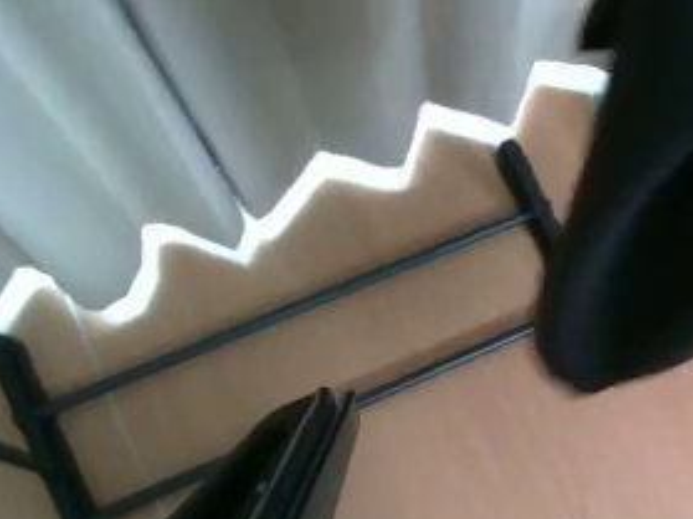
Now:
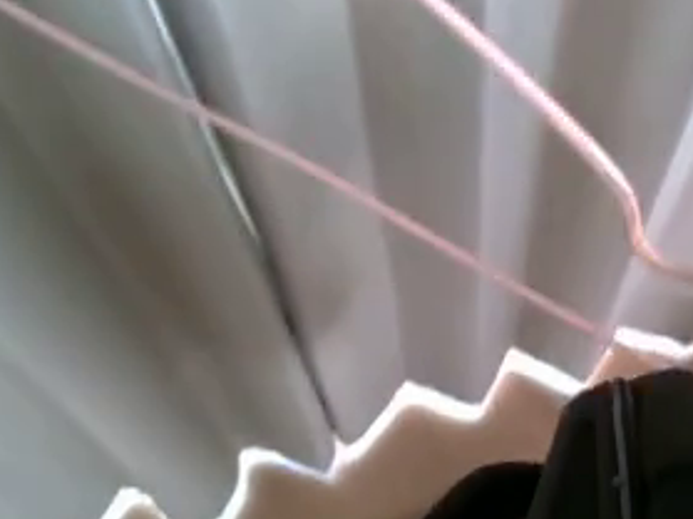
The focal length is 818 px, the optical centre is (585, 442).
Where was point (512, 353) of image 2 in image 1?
[427, 108]
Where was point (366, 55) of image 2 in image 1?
out of view
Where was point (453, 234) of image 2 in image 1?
out of view
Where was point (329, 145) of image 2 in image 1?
out of view
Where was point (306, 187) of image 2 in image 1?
out of view
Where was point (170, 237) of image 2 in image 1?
out of view
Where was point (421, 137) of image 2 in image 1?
out of view
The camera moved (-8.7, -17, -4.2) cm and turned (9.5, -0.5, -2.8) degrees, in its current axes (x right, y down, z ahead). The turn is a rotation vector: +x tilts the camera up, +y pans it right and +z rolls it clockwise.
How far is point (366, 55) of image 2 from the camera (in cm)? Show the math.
Same point in image 1: out of view, so can't triangulate
Depth by eye ≈ 61.6 cm
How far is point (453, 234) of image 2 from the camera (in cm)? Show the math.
Same point in image 1: out of view, so can't triangulate
Depth by eye ≈ 84.2 cm
